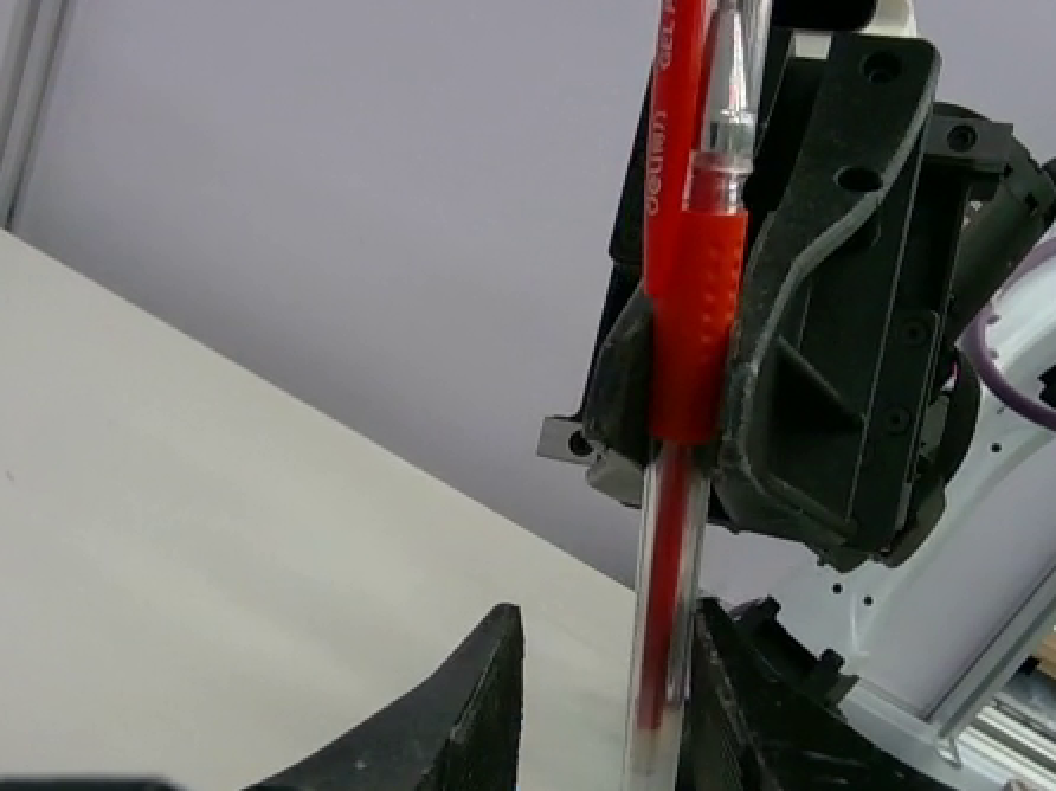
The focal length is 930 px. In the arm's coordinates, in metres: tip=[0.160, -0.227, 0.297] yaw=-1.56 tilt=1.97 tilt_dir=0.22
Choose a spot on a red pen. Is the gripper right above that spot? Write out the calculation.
Red pen: at (709, 58)
Going straight down, the gripper lands at: (600, 622)
Gap right in the image ≈ -0.023 m, ignoring height (the point only appears right of the landing spot because of the viewpoint)
Gap up in the image ≈ 0.003 m
Image right, in the arm's axes = (cos(yaw), sin(yaw)) = (cos(-1.56), sin(-1.56)) = (0.011, -1.000)
Image up, in the arm's axes = (-sin(yaw), cos(yaw)) = (1.000, 0.011)
Move = gap right × image right + gap up × image up = -0.023 × (0.011, -1.000) + 0.003 × (1.000, 0.011) = (0.003, 0.023) m
Goal = tip + move = (0.160, -0.227) + (0.003, 0.023) = (0.163, -0.204) m
Distance to move = √(0.003² + 0.023²) = 0.023 m
Lined up (within 0.02 m)? 0.023 ≥ 0.02, so no
